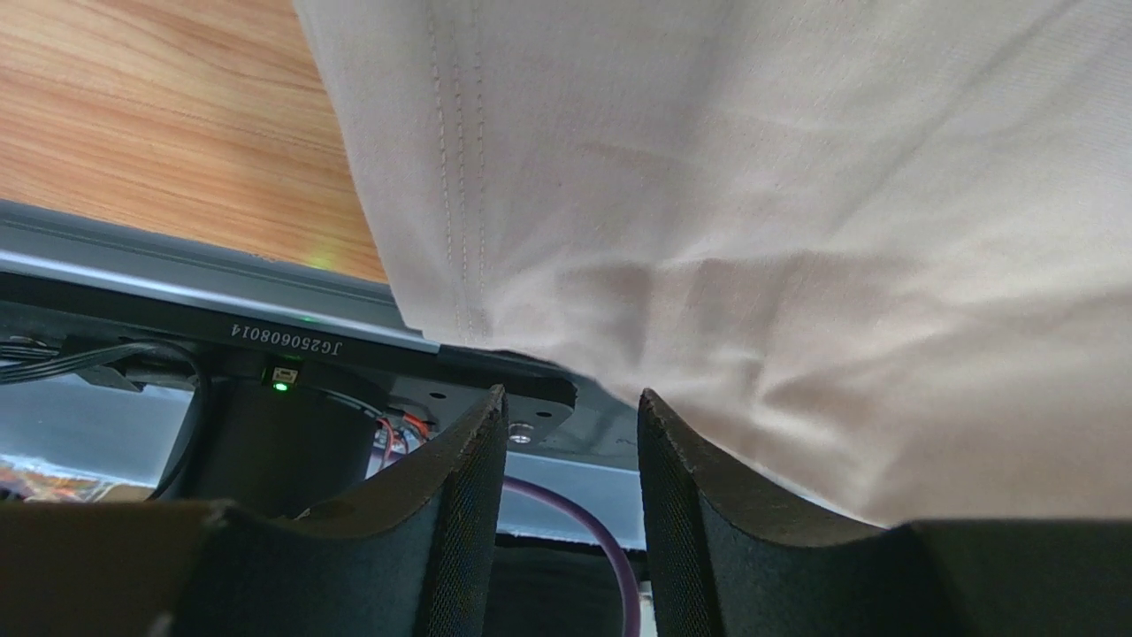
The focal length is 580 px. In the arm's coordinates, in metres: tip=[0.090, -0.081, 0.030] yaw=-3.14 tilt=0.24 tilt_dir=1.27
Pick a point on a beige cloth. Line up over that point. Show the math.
Beige cloth: at (764, 204)
Going straight down, the gripper lands at: (577, 324)
Offset right in the picture ≈ 0.036 m
Offset up in the picture ≈ 0.050 m
Picture right, in the arm's axes = (cos(yaw), sin(yaw)) = (cos(-3.14), sin(-3.14)) = (-1.000, -0.002)
Picture up, in the arm's axes = (-sin(yaw), cos(yaw)) = (0.002, -1.000)
Move = offset right × picture right + offset up × picture up = 0.036 × (-1.000, -0.002) + 0.050 × (0.002, -1.000) = (-0.036, -0.050) m
Goal = tip + move = (0.090, -0.081) + (-0.036, -0.050) = (0.054, -0.131) m
Distance to move = √((-0.036)² + (-0.050)²) = 0.062 m
Lined up before the move (within 0.02 m)? 0.062 ≥ 0.02, so no
